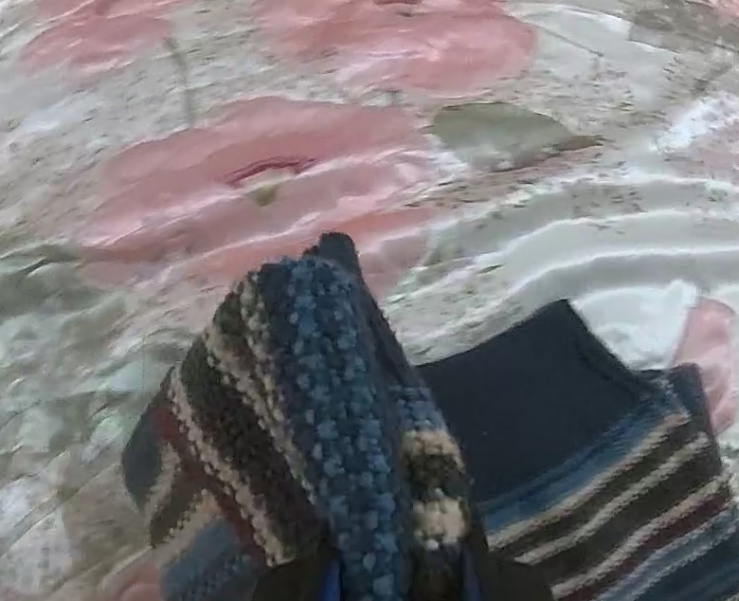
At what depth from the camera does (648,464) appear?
0.306m

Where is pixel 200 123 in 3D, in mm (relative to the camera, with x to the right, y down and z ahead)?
(-114, -122, 373)

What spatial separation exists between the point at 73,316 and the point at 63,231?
0.054 m

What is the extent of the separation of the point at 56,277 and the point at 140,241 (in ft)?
0.187

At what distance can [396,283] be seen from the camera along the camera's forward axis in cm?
34.4

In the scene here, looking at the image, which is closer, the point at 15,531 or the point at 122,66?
the point at 15,531

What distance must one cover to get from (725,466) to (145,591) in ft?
1.152

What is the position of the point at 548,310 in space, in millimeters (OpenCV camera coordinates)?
(109, 5, 345)

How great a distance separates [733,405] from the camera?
1.084 ft

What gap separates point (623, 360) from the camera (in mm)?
337

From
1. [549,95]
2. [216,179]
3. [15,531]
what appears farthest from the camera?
[549,95]

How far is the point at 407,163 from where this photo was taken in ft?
1.218

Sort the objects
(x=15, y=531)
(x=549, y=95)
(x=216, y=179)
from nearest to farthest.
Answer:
(x=15, y=531) < (x=216, y=179) < (x=549, y=95)

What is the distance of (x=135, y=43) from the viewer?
1.283 ft

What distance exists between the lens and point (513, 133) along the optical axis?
0.391 m

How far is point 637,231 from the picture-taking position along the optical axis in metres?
0.367

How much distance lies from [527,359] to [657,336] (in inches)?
3.76

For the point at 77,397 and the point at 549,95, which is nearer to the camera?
the point at 77,397

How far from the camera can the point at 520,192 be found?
367mm

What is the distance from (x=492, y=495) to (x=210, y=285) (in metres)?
0.200

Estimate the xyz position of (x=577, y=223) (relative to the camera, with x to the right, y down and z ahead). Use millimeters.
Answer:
(135, -53, 364)

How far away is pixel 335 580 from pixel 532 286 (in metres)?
0.286

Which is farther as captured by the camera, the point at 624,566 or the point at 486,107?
the point at 486,107
